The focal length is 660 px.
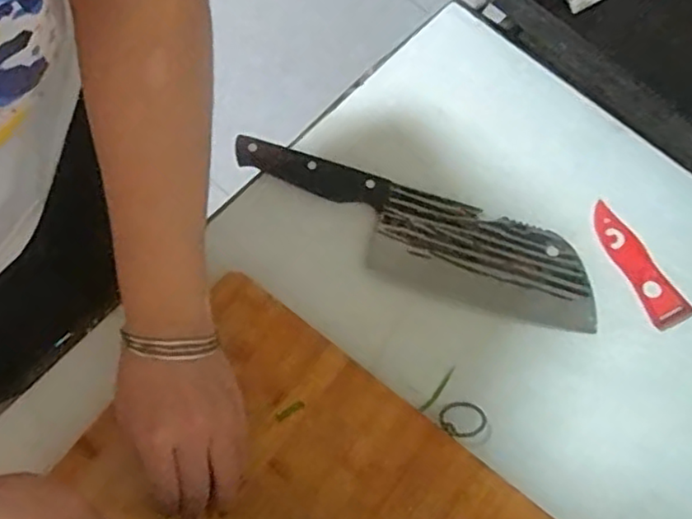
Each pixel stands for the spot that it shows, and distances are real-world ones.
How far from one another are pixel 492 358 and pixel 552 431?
0.064 meters

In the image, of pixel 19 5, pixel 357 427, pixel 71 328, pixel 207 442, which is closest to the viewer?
pixel 19 5

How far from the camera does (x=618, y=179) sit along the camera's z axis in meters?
0.545

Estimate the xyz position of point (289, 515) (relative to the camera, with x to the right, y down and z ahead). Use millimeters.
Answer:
(-37, 168, 431)

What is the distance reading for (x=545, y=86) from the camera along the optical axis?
57.6 centimetres

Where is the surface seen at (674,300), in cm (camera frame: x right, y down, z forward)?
(24.6, 3.1, 50.8)

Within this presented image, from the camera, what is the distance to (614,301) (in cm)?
50.9

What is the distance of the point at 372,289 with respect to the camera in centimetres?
51.1

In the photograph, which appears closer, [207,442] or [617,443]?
[207,442]

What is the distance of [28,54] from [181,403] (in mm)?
208

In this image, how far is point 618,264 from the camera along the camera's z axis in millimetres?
520

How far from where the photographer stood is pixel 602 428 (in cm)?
47.6

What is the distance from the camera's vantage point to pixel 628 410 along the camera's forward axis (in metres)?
0.477

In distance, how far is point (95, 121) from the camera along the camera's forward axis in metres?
0.358

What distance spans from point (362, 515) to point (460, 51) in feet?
1.291

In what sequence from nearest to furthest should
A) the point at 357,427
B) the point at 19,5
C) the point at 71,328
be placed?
the point at 19,5 < the point at 357,427 < the point at 71,328

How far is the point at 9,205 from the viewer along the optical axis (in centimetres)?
40.4

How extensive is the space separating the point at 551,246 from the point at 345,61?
980mm

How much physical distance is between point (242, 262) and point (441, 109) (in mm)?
216

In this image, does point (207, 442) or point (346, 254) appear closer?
point (207, 442)

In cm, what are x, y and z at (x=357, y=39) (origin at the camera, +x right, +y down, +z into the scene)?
(2.3, -46.9, 140.3)

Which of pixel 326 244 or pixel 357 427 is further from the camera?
pixel 326 244

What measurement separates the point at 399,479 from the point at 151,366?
180 millimetres
